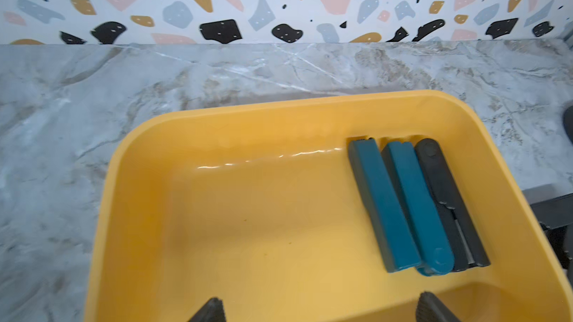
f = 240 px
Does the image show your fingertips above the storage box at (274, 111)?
no
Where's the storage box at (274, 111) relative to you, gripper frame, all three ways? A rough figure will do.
4 cm left, 4 cm up, 16 cm forward
